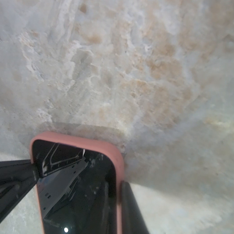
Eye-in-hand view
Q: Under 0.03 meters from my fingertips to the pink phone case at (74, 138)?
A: No.
